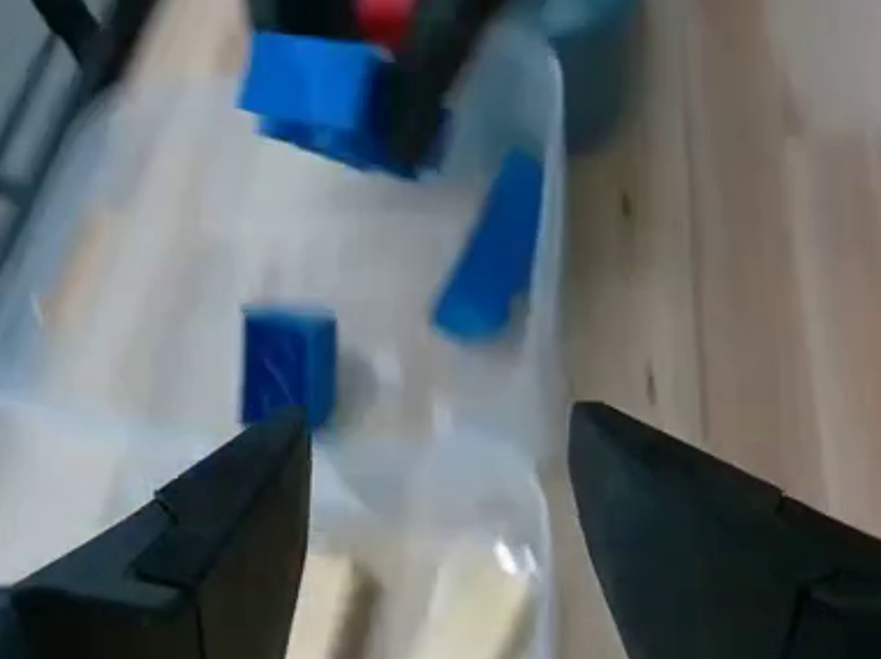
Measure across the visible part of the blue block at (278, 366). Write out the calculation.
True size ~ 3.5 cm
Endpoints: (244, 365), (337, 368)
Size in the image = sqrt((337 - 244)**2 + (368 - 365)**2) = 93 px
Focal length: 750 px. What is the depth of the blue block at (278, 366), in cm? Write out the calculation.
Depth = focal length * true size / size in the image = 750 * 3.5 / 93 = 28.2 cm
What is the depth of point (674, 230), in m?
0.287
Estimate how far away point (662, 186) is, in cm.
29.9
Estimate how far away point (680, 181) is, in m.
0.296
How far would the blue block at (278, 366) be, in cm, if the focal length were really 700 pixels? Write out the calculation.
Depth = focal length * true size / size in the image = 700 * 3.5 / 93 = 26.3 cm
